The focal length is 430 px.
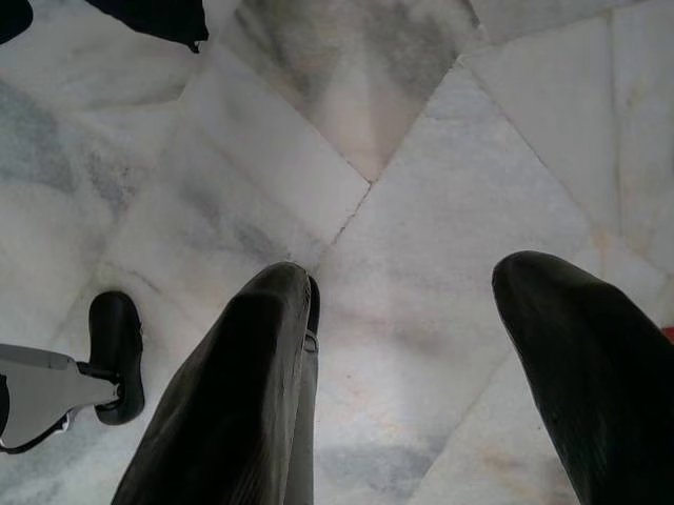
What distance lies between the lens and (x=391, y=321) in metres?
0.633

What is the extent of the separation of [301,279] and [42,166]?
669mm

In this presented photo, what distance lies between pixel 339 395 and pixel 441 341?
0.173 m

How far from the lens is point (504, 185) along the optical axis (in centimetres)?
63.1

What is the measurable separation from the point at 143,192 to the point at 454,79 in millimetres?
482

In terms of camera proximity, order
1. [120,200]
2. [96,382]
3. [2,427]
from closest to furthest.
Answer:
[2,427] → [96,382] → [120,200]

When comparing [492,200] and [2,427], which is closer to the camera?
[2,427]

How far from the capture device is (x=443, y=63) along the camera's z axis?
0.620 meters

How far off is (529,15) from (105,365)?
78.2cm

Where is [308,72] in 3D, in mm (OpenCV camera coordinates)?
(-43, -258, 616)

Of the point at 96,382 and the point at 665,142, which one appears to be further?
the point at 665,142

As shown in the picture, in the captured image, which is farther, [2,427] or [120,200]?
[120,200]

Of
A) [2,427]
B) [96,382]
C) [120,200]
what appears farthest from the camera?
[120,200]

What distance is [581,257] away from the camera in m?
0.643

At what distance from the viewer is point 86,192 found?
613mm

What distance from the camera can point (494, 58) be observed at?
622mm

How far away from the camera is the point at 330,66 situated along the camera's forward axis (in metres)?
0.617

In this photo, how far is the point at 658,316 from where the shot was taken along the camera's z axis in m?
0.655

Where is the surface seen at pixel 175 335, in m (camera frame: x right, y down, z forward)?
(-0.239, 0.126, 0.623)

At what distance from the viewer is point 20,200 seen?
2.006ft

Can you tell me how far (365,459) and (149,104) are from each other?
2.018 ft

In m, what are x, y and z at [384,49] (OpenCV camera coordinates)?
(0.069, -0.291, 0.617)

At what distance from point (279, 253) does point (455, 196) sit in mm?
272
